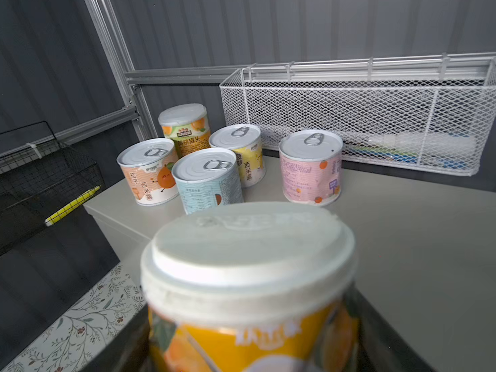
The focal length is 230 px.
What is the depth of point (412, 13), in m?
0.332
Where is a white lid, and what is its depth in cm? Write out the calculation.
Pixel: (185, 114)
Edge pixels: (158, 119), (206, 110)
Size in the image = sqrt((206 - 158)^2 + (119 - 110)^2) = 49 px
Physical size: about 7.3 cm
Depth = focal length * physical size / size in the image = 230 * 7.3 / 49 = 34.3 cm
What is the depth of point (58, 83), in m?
0.555
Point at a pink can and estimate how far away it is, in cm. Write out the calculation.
Pixel: (310, 149)
Edge pixels: (281, 165), (340, 168)
Size in the image = sqrt((340 - 281)^2 + (168 - 165)^2) = 59 px
Physical size: about 6.8 cm
Depth = focal length * physical size / size in the image = 230 * 6.8 / 59 = 26.5 cm
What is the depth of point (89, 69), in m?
0.608
